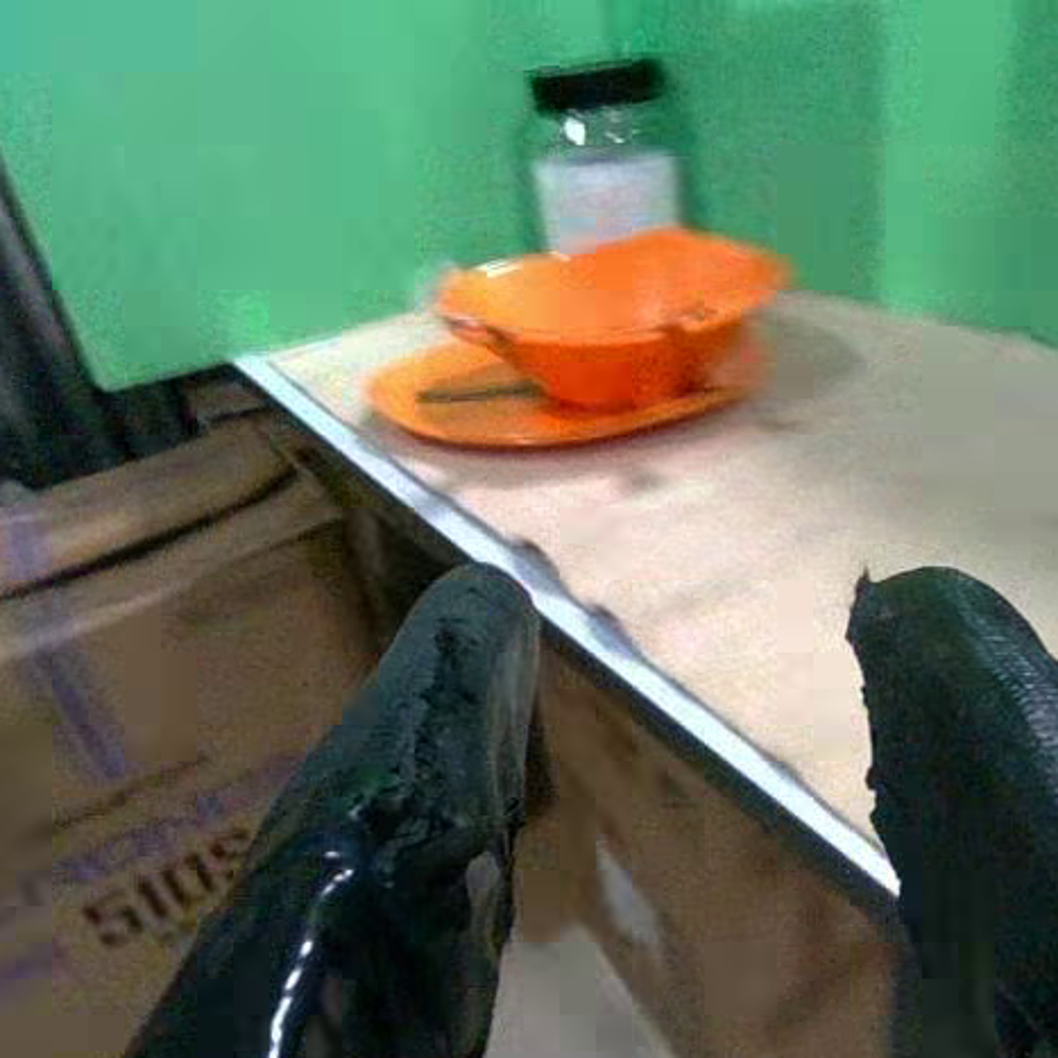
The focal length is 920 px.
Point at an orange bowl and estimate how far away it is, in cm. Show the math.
Location: (655, 350)
Opposite edges: (492, 348), (775, 293)
Size in the image = sqrt((775 - 492)^2 + (348 - 293)^2) = 288 px
Physical size: about 13.3 cm
Depth = focal length * physical size / size in the image = 920 * 13.3 / 288 = 42.5 cm
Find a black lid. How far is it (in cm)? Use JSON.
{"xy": [549, 96], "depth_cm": 61.3}
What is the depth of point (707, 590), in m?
0.318
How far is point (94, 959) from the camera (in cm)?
76.9
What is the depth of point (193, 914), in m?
0.800
